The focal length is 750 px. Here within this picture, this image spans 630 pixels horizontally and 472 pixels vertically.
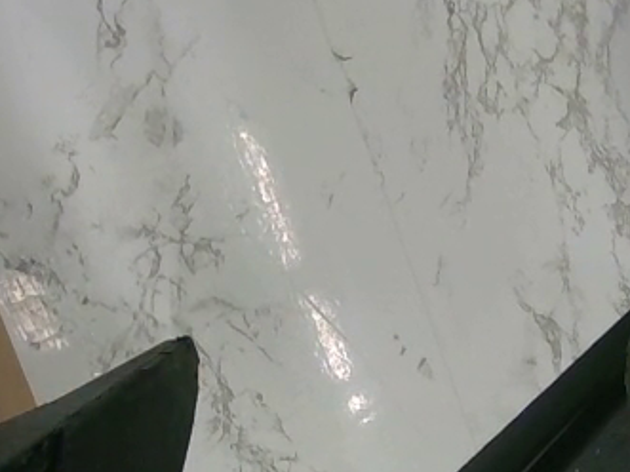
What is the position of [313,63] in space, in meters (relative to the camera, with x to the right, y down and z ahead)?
(0.000, -0.064, 0.283)

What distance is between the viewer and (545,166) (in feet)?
1.187

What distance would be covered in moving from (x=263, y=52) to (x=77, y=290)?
106 millimetres

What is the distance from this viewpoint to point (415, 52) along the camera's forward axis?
0.316 meters

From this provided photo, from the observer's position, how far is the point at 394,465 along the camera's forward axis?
0.933ft

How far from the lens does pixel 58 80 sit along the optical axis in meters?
0.227

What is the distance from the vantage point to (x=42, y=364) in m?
0.215

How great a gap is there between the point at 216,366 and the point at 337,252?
6.4 cm

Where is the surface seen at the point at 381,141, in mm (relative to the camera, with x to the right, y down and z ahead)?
(27, -37, 298)

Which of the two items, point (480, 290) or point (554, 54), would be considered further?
point (554, 54)

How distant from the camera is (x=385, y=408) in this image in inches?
11.22

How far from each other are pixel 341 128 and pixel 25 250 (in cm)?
12.2

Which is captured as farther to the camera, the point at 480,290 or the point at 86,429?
the point at 480,290

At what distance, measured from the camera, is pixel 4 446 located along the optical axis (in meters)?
0.096

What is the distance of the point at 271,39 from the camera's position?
27.3 centimetres

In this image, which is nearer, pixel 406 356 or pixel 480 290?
pixel 406 356

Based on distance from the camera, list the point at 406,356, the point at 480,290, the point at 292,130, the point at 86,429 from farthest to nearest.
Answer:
the point at 480,290, the point at 406,356, the point at 292,130, the point at 86,429

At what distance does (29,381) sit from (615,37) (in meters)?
0.359

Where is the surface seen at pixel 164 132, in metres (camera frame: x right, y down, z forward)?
(-0.046, -0.032, 0.245)

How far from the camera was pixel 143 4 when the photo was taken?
24.5 centimetres

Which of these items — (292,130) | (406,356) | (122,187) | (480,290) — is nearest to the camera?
(122,187)

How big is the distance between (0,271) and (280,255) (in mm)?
89

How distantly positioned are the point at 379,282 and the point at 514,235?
8.9 centimetres
